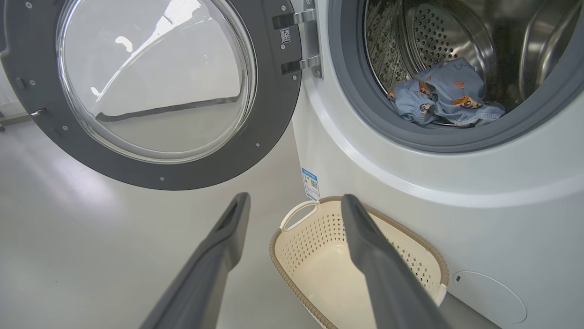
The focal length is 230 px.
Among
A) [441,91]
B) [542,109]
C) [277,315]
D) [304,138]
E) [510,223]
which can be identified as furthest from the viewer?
[304,138]

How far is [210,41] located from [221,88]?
0.247 feet

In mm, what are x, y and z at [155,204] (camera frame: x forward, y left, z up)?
(839, 512, -152)

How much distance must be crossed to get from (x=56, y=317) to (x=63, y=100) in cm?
56.2

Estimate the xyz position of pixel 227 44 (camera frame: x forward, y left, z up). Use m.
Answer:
(0.361, 0.104, 0.192)

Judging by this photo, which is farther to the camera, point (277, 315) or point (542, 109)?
point (277, 315)

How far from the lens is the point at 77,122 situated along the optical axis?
0.355m

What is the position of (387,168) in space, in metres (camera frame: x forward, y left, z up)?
(0.422, -0.176, -0.009)

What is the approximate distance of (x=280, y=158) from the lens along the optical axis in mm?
970

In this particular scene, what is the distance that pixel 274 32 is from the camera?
377mm

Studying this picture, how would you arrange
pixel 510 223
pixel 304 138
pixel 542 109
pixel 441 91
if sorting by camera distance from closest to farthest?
pixel 542 109
pixel 510 223
pixel 441 91
pixel 304 138

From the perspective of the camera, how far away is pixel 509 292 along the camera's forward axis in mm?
321

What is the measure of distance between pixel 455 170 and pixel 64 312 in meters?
0.907

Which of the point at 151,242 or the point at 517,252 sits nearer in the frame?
the point at 517,252

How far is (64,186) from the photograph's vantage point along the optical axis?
3.516 ft

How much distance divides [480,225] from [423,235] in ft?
0.346

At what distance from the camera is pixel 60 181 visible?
1106mm

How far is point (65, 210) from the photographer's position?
916 mm

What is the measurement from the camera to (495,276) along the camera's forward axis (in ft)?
1.081

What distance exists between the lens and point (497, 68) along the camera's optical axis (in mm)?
489

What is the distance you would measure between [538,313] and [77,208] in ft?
4.541

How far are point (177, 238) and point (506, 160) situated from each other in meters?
0.765

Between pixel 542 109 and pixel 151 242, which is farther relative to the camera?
pixel 151 242
